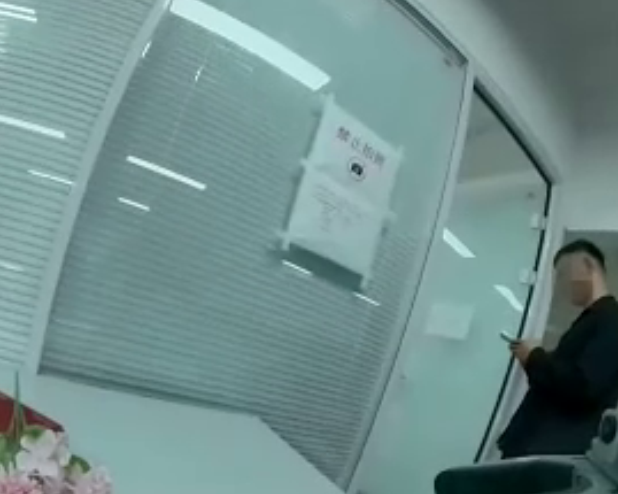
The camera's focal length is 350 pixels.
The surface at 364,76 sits 1.288 m from the camera.
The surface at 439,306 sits 2.235 m from the camera.
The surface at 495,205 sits 2.213 m from the camera.
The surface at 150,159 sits 0.877 m from the camera.
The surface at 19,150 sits 0.699 m from the camera.
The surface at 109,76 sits 0.832 m from the camera.
